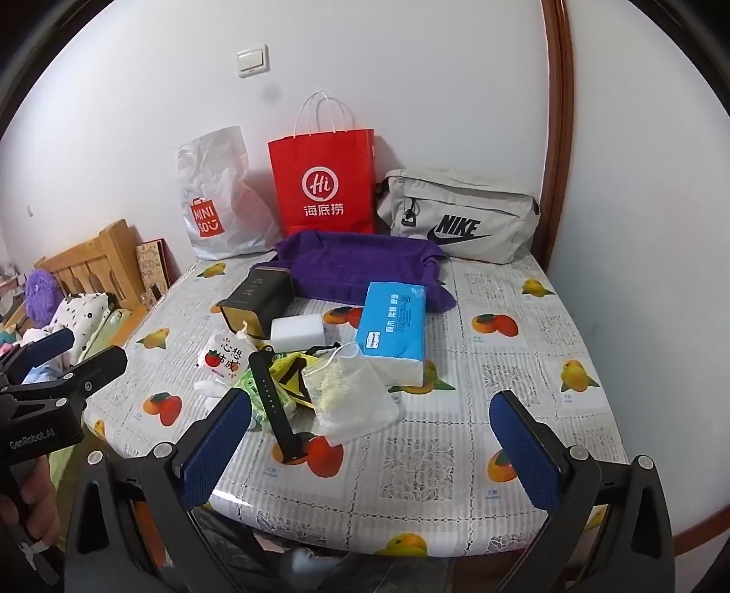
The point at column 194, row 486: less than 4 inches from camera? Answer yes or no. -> yes
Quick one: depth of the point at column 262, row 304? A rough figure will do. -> 16 inches
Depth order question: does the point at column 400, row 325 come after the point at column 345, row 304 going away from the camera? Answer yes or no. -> no
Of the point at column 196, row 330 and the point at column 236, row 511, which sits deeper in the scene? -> the point at column 196, row 330
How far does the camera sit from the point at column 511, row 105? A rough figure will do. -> 20 inches
